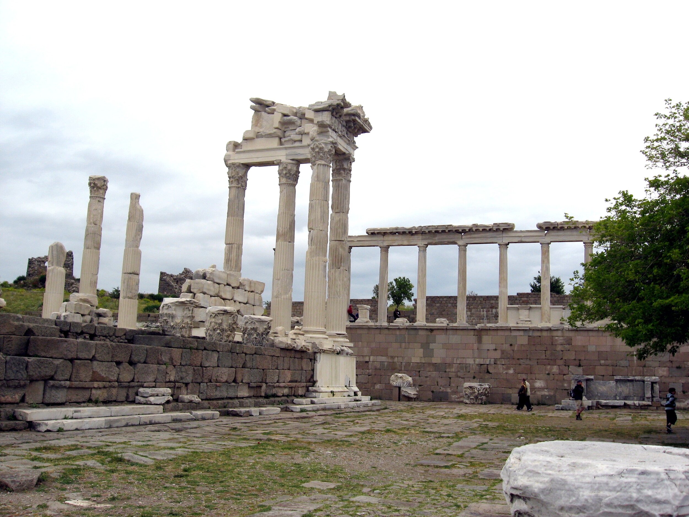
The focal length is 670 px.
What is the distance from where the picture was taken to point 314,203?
851 inches

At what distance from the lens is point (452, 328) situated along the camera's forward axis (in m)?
31.4

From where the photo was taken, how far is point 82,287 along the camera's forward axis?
935 inches

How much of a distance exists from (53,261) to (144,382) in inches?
494

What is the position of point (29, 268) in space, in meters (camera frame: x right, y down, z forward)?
(-20.49, 0.63, 43.69)

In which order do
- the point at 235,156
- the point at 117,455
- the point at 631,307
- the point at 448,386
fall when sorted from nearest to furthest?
1. the point at 117,455
2. the point at 631,307
3. the point at 235,156
4. the point at 448,386

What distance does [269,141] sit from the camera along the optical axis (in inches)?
924

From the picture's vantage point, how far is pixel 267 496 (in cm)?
635

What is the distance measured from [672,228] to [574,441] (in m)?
8.28

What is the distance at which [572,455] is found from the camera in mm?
5125

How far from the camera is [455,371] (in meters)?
31.0

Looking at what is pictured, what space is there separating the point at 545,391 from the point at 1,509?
2686cm

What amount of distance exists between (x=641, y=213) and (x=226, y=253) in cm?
1437

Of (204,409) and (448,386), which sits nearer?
(204,409)

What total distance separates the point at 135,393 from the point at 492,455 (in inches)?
251

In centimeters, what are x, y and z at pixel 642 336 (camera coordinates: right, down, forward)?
(563, 148, 1269)

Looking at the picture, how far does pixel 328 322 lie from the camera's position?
22547 mm

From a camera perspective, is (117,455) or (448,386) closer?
(117,455)

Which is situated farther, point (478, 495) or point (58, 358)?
point (58, 358)

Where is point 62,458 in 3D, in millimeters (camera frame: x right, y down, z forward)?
(-3058, 2164, 7277)

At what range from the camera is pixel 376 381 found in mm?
31766

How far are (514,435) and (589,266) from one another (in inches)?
163

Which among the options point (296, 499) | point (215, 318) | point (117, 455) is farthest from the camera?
point (215, 318)
